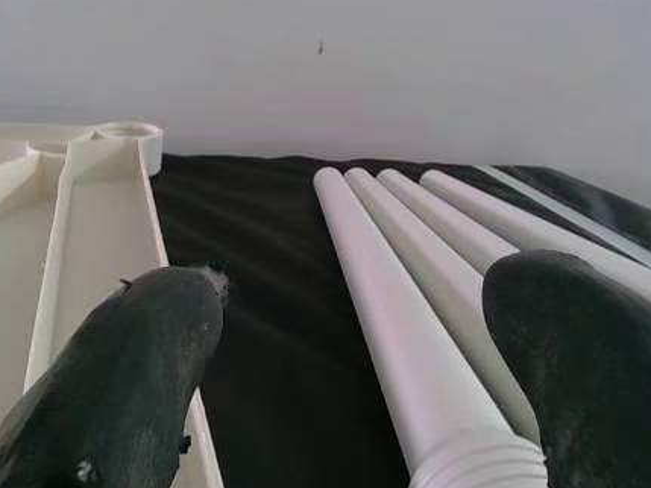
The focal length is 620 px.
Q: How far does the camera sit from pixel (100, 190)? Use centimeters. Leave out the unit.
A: 45.0
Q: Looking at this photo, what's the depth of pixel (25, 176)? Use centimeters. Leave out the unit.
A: 41.7
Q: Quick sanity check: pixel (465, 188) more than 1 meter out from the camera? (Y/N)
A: N.
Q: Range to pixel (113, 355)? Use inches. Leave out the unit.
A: 2.8
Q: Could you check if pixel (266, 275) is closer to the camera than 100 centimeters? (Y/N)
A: Y.
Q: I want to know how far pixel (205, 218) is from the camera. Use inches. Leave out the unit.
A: 18.1
